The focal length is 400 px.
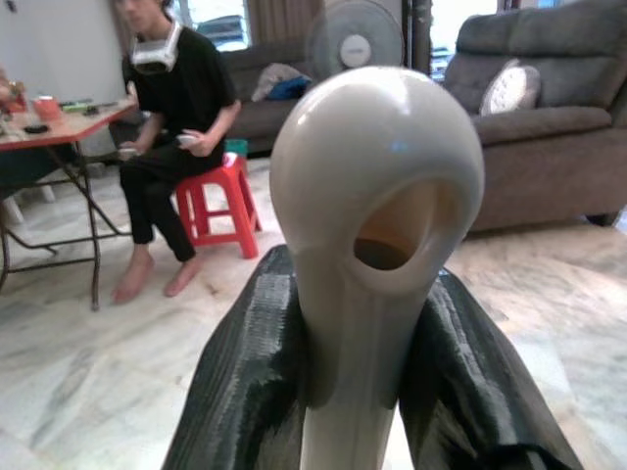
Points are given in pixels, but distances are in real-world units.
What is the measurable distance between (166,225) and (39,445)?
0.736 m

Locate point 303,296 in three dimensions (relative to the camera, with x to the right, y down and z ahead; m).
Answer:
(-0.003, 0.010, 0.065)

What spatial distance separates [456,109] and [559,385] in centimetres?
114.1

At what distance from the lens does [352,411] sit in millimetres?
79

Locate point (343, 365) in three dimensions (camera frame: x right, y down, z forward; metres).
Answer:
(0.004, 0.023, 0.070)

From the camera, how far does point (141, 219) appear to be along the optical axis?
55.66 inches

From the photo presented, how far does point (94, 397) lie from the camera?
111.4cm

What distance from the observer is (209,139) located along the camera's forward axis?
1451 millimetres

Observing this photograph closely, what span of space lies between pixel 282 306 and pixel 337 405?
24mm

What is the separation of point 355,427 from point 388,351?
25 millimetres

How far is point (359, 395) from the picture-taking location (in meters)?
0.075

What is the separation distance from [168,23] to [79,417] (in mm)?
1267

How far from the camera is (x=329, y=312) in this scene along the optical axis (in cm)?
6.3

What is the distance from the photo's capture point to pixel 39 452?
97.5cm

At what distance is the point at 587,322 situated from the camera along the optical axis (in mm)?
1169

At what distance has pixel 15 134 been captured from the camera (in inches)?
47.23

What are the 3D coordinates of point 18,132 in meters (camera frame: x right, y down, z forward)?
(-0.925, -0.308, 1.220)
